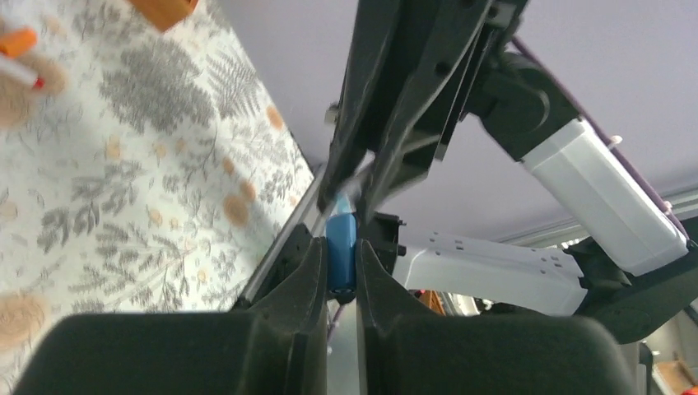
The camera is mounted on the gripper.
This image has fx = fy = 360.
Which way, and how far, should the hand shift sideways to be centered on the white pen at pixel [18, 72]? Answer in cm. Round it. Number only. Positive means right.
-22
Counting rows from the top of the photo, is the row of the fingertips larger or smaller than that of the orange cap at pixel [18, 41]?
larger
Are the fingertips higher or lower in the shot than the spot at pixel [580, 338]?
higher
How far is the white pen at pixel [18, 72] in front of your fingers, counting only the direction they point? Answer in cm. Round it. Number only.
13
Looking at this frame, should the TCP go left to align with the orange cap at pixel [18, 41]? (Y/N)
Y
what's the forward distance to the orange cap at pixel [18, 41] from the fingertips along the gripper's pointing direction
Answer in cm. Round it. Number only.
16
